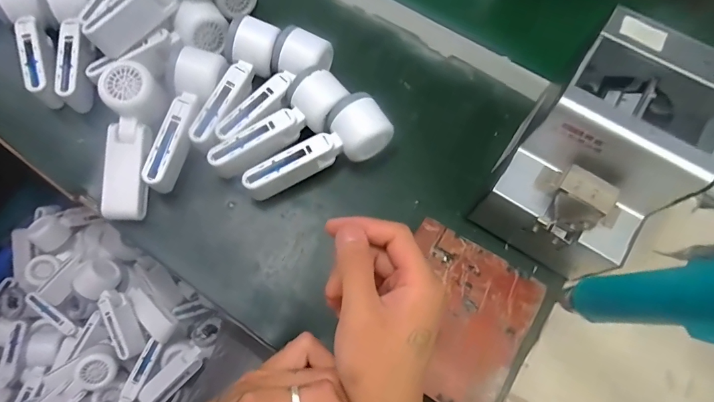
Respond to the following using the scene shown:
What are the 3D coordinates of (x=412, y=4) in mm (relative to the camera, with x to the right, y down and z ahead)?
(166, -599, 1257)

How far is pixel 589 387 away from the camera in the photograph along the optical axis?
37.6 cm

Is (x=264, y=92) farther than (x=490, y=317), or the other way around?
(x=264, y=92)

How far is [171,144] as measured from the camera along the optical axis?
0.406m

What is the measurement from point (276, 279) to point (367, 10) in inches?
14.18

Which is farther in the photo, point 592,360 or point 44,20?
point 44,20

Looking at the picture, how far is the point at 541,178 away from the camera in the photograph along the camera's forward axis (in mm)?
366

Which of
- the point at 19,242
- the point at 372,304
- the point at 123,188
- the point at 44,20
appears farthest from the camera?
the point at 19,242

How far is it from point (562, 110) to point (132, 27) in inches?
17.23

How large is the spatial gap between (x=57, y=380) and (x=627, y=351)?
751 mm

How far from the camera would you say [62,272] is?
2.101ft

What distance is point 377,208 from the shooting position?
436 mm

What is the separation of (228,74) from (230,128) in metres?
0.062

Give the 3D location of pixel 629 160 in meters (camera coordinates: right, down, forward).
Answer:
(0.229, -0.033, 0.350)

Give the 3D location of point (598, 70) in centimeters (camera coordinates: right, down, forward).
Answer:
(21.8, -11.8, 38.1)

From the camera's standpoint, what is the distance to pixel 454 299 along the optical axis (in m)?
0.364

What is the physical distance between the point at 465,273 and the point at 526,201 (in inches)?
3.30

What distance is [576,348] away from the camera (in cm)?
38.7

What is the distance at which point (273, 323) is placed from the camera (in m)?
0.387

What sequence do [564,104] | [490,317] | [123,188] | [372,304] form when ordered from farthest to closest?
[123,188]
[490,317]
[564,104]
[372,304]

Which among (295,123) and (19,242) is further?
(19,242)

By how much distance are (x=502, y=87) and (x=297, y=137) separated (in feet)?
0.834

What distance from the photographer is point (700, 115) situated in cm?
35.9
